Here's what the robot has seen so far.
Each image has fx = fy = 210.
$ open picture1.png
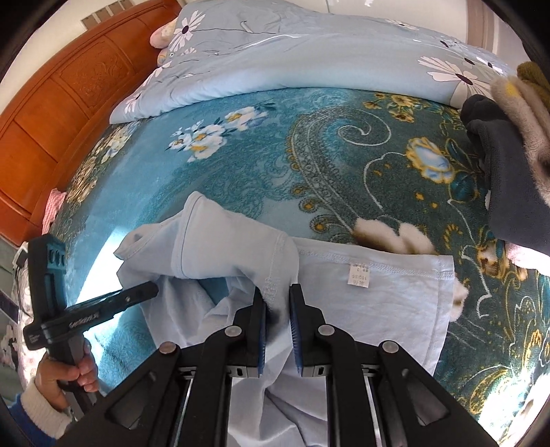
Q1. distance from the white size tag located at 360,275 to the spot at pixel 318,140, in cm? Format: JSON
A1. {"value_cm": 18.9}

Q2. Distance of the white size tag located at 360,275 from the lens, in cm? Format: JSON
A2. {"value_cm": 17.4}

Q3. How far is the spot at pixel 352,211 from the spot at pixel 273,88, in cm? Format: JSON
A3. {"value_cm": 32.9}

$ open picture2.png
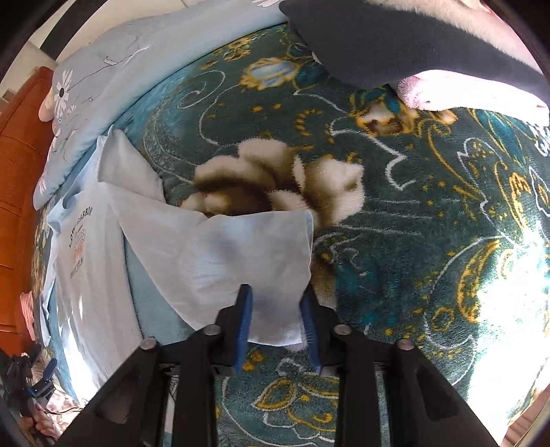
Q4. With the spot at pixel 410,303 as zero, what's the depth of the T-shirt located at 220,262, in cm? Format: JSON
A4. {"value_cm": 4.0}

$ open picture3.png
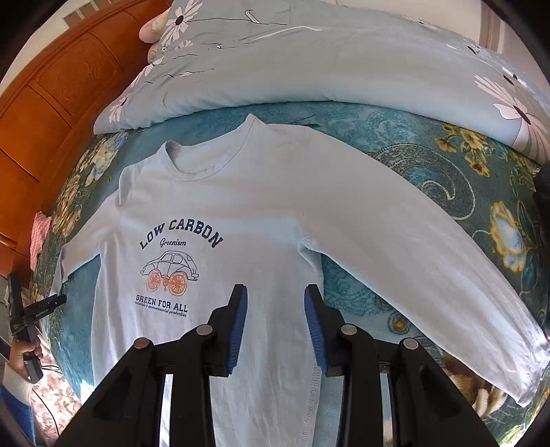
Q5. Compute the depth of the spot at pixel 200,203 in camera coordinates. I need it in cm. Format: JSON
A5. {"value_cm": 24.7}

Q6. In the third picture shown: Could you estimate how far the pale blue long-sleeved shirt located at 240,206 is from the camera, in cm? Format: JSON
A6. {"value_cm": 22.5}

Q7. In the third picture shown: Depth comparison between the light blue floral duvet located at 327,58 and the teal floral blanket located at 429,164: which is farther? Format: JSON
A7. {"value": "light blue floral duvet"}

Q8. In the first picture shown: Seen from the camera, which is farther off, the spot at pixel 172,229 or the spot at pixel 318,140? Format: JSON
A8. {"value": "spot at pixel 318,140"}

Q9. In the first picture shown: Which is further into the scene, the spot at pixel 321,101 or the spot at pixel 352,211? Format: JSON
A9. {"value": "spot at pixel 321,101"}

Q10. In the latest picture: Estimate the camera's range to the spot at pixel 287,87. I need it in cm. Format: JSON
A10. {"value_cm": 25.8}

